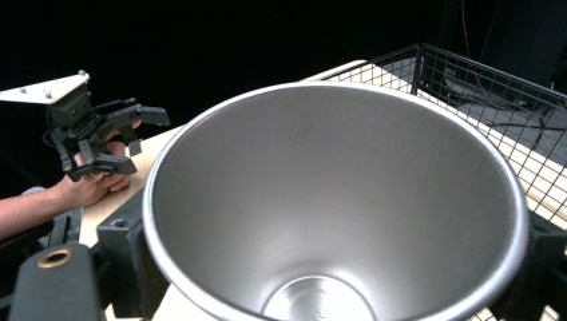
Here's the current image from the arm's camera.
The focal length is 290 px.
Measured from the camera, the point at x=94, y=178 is 39.5 cm away.
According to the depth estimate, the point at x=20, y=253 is 44.5 cm from the camera.
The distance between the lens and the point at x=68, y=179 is 40.7 cm.
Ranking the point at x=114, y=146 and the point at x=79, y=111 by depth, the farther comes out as the point at x=114, y=146.
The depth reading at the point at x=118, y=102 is 40.6 cm.
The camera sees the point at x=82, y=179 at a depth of 40.4 cm.
